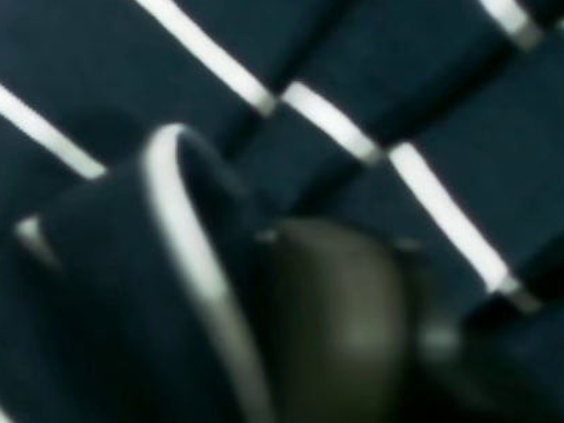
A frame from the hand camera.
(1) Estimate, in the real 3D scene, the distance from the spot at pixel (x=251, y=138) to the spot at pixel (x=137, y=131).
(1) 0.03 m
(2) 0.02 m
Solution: (2)
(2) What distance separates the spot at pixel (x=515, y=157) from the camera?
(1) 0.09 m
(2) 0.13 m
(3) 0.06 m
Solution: (2)
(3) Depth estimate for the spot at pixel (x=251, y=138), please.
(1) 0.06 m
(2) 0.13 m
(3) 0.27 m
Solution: (2)
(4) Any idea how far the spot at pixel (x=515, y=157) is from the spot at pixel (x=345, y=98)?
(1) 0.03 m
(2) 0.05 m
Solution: (1)
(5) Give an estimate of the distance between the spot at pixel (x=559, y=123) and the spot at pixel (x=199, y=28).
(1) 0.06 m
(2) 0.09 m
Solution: (1)
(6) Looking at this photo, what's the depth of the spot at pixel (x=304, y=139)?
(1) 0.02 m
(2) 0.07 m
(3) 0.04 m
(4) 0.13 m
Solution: (4)
